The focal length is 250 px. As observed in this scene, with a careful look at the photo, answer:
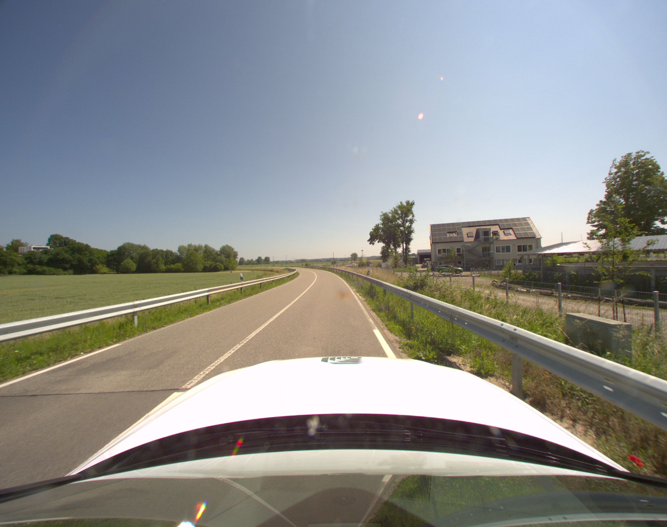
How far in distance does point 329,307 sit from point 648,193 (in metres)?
43.6

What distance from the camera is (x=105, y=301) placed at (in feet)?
73.4

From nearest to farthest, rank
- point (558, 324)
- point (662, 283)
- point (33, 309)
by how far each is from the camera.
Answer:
point (558, 324) → point (662, 283) → point (33, 309)

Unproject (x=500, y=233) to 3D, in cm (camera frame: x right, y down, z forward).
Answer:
(3274, -565, 5026)

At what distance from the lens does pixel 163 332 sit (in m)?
6.46

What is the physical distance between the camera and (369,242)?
72.8m

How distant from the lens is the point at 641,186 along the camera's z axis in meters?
28.6

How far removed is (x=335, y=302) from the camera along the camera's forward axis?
1027cm

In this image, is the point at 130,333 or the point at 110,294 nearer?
the point at 130,333

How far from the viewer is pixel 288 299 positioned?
11999 mm

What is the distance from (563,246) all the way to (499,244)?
1279 inches

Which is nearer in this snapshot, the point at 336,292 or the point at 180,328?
the point at 180,328

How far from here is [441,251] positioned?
166 feet

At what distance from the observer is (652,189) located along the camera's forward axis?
28.6 meters

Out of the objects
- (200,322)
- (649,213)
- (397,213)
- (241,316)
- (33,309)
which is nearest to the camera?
(200,322)

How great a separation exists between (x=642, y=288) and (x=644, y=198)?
24.6m

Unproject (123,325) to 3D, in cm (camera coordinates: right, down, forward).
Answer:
(-673, 196, 782)

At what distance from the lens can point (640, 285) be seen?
14.0 m

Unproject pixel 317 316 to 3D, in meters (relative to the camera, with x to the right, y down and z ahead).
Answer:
(-0.62, 1.65, 7.62)

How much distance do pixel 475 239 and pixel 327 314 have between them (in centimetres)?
5184

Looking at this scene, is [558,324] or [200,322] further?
[200,322]

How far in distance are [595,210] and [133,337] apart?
46.6 metres

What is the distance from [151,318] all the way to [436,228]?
5693cm
